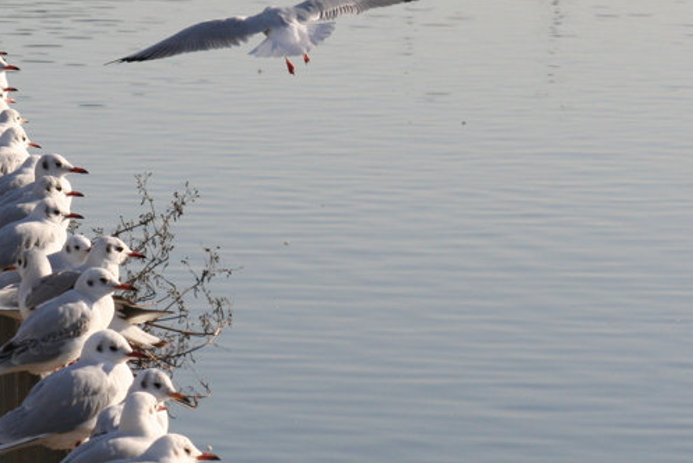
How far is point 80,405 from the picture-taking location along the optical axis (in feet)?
39.6

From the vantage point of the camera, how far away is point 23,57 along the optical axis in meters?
46.8

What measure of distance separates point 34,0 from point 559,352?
26422 mm

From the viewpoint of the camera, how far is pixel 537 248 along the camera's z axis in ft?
109

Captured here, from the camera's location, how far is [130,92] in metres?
44.6

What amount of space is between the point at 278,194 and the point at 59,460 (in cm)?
2409

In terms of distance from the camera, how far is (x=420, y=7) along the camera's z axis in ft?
186

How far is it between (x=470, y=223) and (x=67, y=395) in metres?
22.8

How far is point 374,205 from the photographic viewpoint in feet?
117

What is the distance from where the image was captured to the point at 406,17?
55252 millimetres

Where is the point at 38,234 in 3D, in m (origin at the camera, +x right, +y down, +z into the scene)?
(-1.13, 0.01, 15.27)

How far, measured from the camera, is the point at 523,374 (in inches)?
1085

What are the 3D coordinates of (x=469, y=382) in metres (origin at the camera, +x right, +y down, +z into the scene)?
(0.80, 0.99, 27.19)

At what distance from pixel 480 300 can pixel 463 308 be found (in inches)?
15.2

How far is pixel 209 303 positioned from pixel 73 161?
7.84 metres

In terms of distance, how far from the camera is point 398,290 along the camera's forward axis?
101 feet

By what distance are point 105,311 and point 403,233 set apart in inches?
810

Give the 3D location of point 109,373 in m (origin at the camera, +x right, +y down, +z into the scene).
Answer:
(-0.70, 0.42, 12.25)
